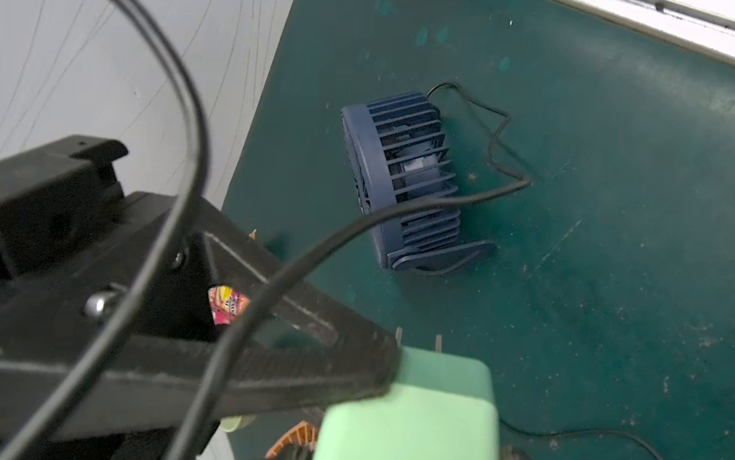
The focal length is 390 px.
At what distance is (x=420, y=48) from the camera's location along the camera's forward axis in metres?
0.42

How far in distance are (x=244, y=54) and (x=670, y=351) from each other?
2.303 feet

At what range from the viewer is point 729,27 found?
0.755ft

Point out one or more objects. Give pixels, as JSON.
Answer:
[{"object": "prongs", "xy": [399, 337]}]

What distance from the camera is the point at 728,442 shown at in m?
0.21

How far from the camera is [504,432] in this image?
307 millimetres

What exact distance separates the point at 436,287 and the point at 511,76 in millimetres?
190

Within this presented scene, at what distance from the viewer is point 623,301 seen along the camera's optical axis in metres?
0.25

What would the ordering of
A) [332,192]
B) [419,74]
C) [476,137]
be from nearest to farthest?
1. [476,137]
2. [419,74]
3. [332,192]

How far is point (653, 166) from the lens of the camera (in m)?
0.25

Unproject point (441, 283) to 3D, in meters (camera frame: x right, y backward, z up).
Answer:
(0.073, -0.370, -0.048)

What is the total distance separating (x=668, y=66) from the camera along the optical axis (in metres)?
0.25

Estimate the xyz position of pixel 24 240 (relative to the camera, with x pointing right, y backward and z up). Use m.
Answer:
(-0.076, -0.097, -0.003)

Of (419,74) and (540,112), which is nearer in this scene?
(540,112)

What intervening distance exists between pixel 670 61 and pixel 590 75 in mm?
51

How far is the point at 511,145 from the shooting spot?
0.33 metres

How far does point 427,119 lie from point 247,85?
0.50 metres

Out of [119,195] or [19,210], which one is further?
[119,195]
